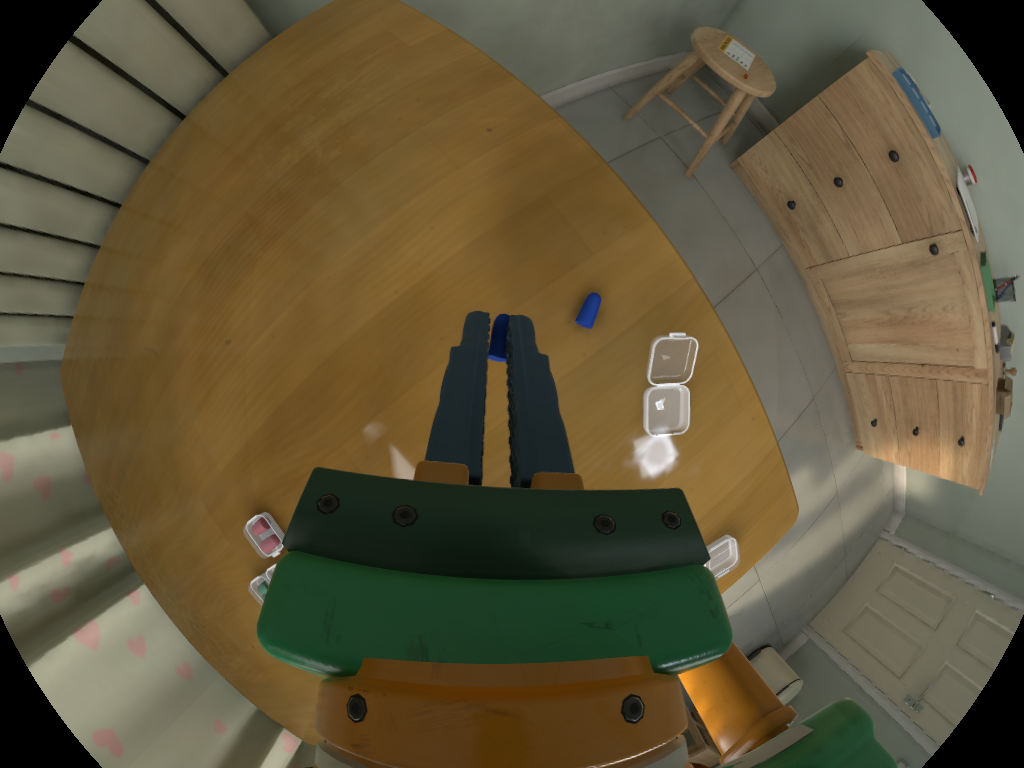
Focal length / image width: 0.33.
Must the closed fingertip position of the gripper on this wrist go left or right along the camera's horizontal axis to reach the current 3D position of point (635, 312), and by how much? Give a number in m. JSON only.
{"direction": "right", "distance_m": 0.093}

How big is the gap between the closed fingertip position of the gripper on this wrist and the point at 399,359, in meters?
0.090

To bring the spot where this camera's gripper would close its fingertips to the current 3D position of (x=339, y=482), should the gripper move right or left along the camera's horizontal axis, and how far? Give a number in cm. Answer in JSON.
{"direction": "left", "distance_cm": 2.7}

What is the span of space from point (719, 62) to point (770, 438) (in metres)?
0.991

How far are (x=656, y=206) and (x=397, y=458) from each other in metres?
1.117

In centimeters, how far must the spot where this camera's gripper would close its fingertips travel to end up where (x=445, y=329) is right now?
6.7

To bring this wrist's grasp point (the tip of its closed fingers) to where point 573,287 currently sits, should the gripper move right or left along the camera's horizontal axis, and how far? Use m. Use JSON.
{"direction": "right", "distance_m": 0.049}

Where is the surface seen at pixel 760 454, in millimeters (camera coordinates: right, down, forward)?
(216, 61, 235)

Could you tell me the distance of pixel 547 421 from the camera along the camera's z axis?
97mm

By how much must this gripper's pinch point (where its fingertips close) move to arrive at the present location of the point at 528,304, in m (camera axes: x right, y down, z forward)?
(0.018, -0.025, 0.055)

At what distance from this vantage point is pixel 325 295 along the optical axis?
0.216m

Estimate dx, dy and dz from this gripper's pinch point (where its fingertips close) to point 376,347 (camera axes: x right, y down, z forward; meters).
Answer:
(-0.087, 0.002, 0.054)

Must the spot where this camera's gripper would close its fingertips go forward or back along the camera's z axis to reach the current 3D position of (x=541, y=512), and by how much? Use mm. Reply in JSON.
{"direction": "back", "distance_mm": 106}

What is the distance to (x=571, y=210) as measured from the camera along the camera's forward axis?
217 millimetres

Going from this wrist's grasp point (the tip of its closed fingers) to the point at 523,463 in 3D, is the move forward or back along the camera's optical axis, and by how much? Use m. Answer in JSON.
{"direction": "back", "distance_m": 0.082}

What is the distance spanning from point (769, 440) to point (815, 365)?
1.299 m

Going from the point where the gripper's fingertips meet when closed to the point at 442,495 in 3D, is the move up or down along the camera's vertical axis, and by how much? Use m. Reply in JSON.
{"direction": "down", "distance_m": 0.048}

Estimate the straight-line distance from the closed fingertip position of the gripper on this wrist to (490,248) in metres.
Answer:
0.083

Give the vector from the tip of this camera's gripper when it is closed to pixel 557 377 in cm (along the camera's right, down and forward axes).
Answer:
(3.7, 2.3, 5.9)

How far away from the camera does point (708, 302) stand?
0.225 meters
